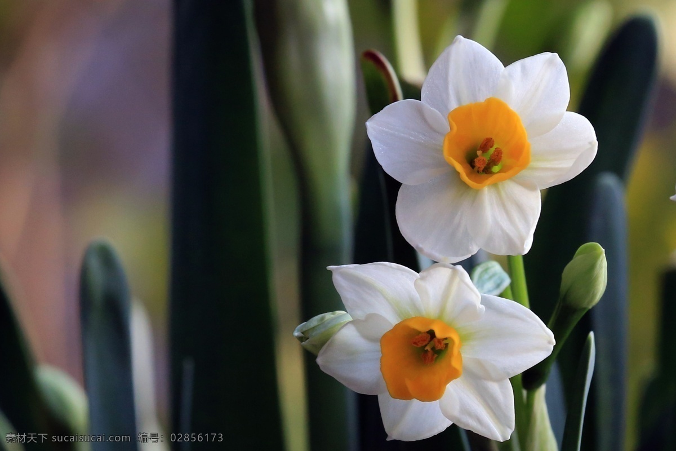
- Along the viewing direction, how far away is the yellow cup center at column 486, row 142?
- About 4.3 inches.
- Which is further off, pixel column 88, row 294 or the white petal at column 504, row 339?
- It's pixel column 88, row 294.
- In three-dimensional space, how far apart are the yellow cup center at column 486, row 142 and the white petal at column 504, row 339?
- It comes to 1.2 inches.
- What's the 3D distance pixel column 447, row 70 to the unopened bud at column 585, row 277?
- I get 1.6 inches.
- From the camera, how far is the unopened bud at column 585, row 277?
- Depth: 4.6 inches.
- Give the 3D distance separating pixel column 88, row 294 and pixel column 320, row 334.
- That's roughly 3.2 inches.
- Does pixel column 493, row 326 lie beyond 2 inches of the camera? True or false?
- True
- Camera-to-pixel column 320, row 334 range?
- That's 4.6 inches.
